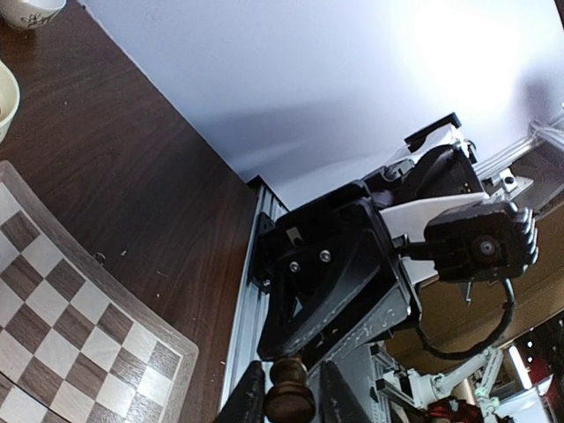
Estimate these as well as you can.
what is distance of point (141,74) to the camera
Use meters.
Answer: around 0.508 m
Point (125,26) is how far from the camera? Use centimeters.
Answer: around 50.5 cm
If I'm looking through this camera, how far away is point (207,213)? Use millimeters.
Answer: around 488 mm
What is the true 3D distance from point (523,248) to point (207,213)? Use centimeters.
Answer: around 45.6 cm
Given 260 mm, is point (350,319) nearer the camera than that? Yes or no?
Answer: yes
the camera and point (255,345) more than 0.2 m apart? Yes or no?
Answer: yes
